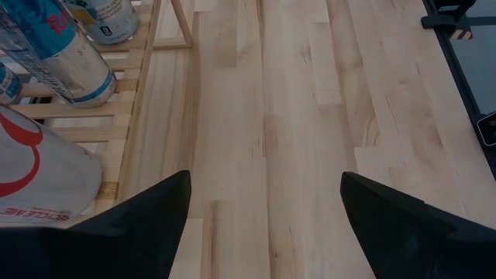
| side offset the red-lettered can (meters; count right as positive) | -0.133 |
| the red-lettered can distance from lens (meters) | 0.154 |
